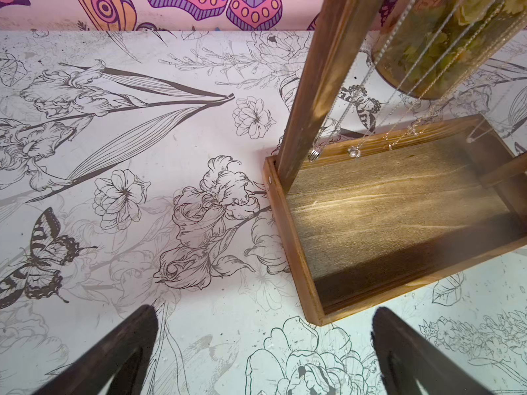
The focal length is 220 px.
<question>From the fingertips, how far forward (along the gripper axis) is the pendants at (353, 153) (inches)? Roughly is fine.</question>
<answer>7 in</answer>
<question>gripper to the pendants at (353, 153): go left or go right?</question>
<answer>right</answer>
